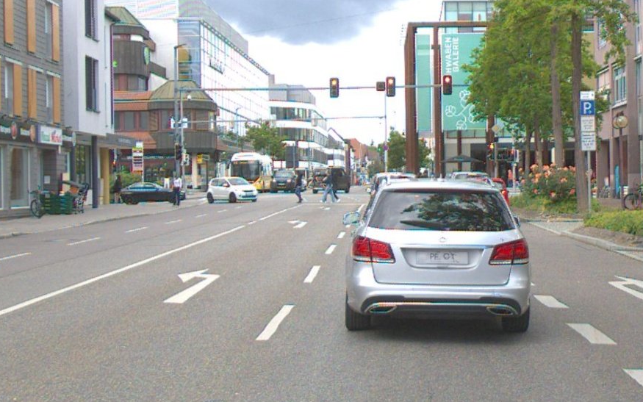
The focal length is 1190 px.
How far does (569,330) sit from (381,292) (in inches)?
88.3

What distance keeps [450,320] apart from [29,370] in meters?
3.76

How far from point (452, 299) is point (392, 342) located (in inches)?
30.7

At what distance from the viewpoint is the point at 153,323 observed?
12375 millimetres

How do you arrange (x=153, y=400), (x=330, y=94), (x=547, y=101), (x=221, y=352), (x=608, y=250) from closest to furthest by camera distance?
1. (x=153, y=400)
2. (x=221, y=352)
3. (x=608, y=250)
4. (x=547, y=101)
5. (x=330, y=94)

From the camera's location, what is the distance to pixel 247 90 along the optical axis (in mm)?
64830

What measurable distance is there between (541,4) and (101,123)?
997 inches

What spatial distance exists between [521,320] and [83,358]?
403 cm

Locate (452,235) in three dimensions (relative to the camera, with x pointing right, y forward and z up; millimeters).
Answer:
(1187, 10730, -300)

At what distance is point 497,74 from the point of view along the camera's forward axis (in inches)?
2040

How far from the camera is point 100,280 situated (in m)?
17.3

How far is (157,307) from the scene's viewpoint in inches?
544

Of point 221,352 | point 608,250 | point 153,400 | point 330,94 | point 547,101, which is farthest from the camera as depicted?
point 330,94

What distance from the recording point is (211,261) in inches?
834

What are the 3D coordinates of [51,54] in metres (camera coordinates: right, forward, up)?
(-10.91, 49.27, 5.68)

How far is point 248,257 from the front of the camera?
2198 cm

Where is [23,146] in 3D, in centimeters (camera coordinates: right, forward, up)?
(-1100, 4525, 193)

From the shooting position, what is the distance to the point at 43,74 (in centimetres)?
4784

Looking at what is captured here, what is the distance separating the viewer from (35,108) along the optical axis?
152 feet

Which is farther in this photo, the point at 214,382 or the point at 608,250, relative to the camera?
the point at 608,250

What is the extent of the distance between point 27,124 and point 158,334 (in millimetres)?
35390

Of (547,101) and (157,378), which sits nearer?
(157,378)

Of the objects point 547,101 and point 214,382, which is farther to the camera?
point 547,101
